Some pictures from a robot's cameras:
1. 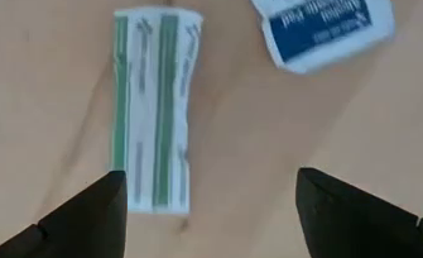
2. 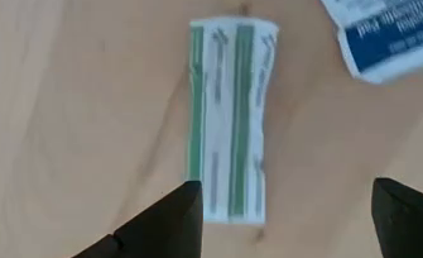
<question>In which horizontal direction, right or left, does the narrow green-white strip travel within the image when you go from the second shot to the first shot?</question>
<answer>left</answer>
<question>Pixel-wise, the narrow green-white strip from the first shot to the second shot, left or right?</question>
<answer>right</answer>
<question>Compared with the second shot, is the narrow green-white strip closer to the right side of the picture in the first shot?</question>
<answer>no</answer>
